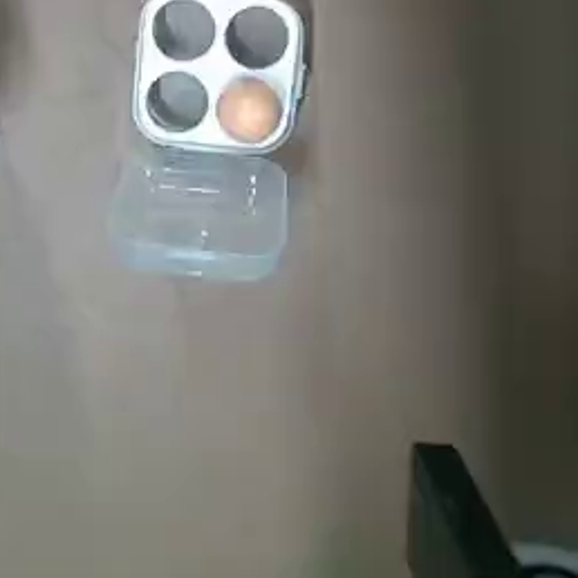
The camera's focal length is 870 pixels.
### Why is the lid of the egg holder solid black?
The lid isn't black; it is clear and see-through.

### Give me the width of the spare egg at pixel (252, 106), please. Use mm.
38 mm.

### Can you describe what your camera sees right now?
I see a small white egg holder with four round slots, one of which holds a brown egg, and its clear lid lies open beside it. They are on a plain brownish-grey surface, and a dark gripper part shows at the bottom right.

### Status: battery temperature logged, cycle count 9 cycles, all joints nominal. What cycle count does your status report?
9 cycles

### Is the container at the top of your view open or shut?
It is open, with its clear lid folded back.

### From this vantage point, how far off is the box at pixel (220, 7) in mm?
551 mm.

